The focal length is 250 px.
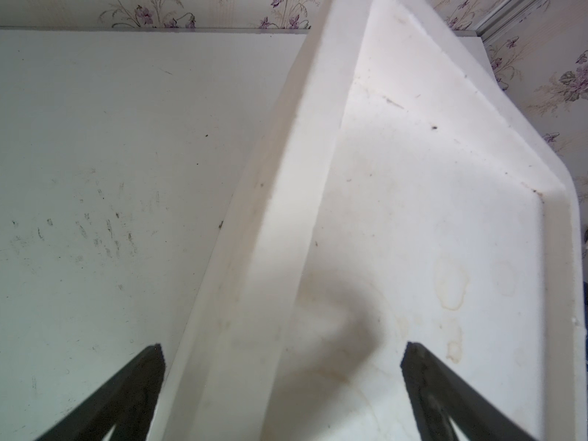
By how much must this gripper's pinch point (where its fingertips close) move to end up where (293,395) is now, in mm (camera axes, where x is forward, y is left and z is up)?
(6, -3, -18)

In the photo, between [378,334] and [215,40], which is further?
[215,40]

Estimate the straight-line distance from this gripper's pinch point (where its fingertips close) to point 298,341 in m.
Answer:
0.011

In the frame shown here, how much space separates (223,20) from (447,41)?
1.262ft

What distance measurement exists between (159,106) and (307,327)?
1.113 ft

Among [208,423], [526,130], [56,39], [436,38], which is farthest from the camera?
[56,39]

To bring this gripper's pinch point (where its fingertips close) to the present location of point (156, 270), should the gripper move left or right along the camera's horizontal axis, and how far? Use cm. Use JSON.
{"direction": "left", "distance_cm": 16.2}

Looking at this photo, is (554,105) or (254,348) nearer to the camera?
(254,348)

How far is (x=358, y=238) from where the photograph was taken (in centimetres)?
11.7

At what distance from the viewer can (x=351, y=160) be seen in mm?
117

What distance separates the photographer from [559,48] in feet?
1.838

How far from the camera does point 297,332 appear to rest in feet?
0.347

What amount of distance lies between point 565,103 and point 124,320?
0.923 m

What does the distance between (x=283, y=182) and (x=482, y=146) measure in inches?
5.79

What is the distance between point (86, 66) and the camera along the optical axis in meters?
0.298

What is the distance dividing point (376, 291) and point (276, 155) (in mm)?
79

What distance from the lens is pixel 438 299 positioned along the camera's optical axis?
0.134 m

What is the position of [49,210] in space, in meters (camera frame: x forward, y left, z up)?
(0.264, 0.271, 0.010)

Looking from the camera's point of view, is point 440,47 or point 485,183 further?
point 485,183

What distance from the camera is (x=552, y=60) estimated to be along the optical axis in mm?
573

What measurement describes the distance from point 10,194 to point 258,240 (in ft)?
1.132

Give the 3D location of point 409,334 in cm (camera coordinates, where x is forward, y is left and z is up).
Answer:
(12.7, -5.8, -5.4)

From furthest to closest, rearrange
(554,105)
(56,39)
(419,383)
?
(554,105) > (56,39) > (419,383)

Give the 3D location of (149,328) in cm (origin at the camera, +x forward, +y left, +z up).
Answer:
(28.0, 16.7, -11.6)

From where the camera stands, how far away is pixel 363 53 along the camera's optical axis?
11.3cm

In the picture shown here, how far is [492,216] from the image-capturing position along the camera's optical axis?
16.1 centimetres

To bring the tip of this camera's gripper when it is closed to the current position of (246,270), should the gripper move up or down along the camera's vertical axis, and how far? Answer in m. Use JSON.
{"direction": "up", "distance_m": 0.035}
